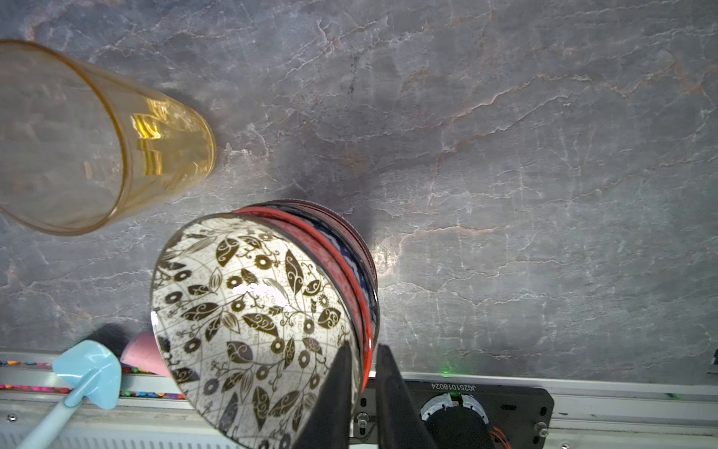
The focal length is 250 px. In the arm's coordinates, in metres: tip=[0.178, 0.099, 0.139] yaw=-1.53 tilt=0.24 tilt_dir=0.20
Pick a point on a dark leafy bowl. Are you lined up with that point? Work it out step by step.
Dark leafy bowl: pixel (252, 311)
Where the gripper would land: (361, 335)
Error right in the picture ≈ -0.072 m
Error up in the picture ≈ -0.023 m (measured parallel to the ground, though from here the point appears above the landing spot)
Picture right, in the arm's axes = (cos(yaw), sin(yaw)) = (cos(-1.53), sin(-1.53)) = (0.041, -0.999)
Picture up, in the arm's axes = (-sin(yaw), cos(yaw)) = (0.999, 0.041)
Move = error right × picture right + error up × picture up = -0.072 × (0.041, -0.999) + (-0.023) × (0.999, 0.041) = (-0.026, 0.071) m
Target = tip + move = (0.178, 0.099) + (-0.026, 0.071) = (0.152, 0.170) m
Distance to move = √((-0.026)² + 0.071²) = 0.076 m
Lined up (within 0.02 m)? 0.076 ≥ 0.02, so no
